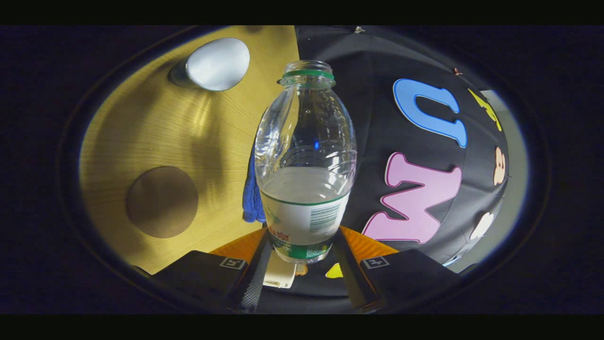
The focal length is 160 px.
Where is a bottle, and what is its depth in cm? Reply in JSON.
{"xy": [305, 149], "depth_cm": 8.1}
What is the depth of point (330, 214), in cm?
10.0
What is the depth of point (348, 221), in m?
0.537
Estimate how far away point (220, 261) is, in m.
0.075
